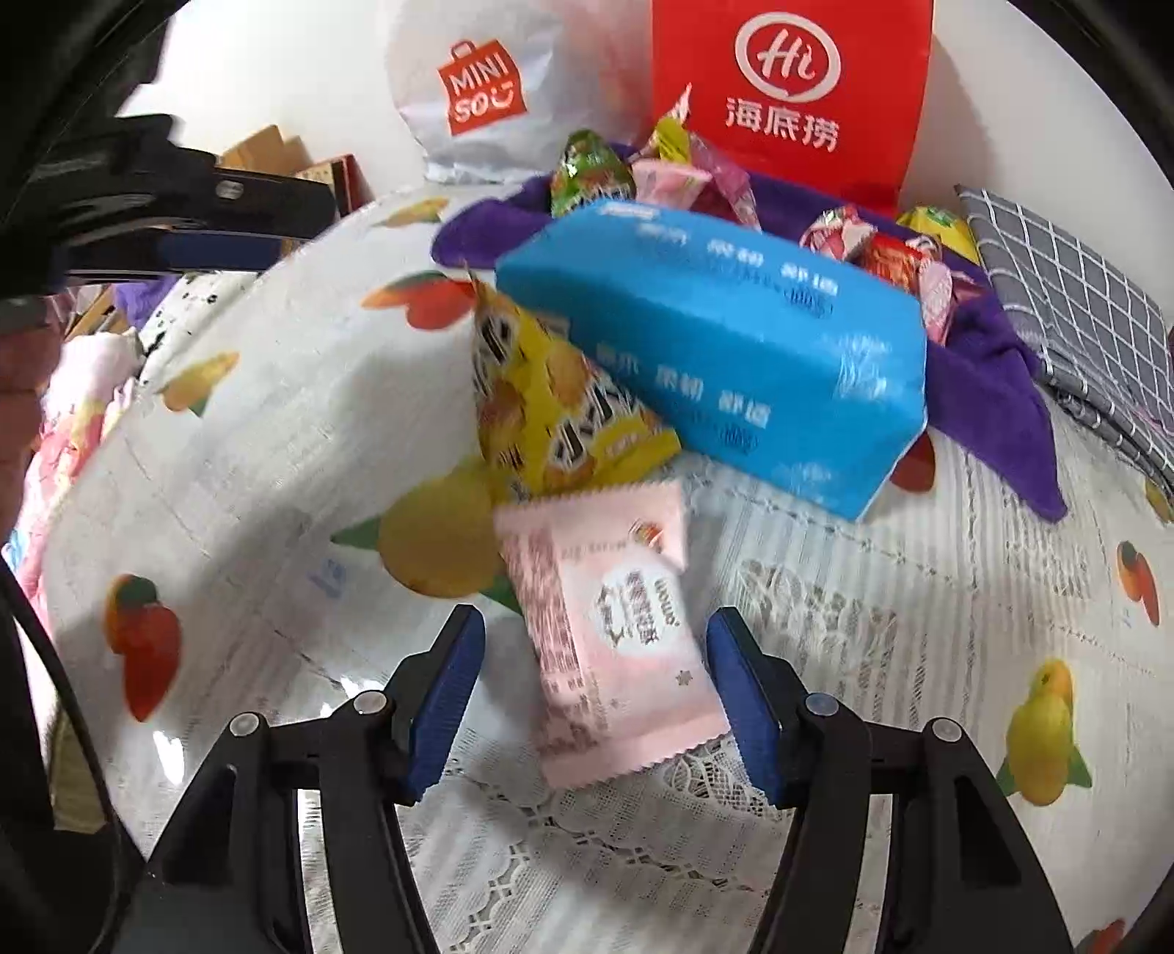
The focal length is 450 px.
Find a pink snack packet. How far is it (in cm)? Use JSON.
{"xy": [593, 564], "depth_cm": 12.0}
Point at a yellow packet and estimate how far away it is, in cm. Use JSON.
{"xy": [556, 425], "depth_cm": 12.9}
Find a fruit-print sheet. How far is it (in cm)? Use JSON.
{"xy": [389, 382], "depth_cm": 19.2}
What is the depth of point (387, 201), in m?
0.369
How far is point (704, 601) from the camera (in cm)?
13.3
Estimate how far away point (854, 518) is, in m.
0.144
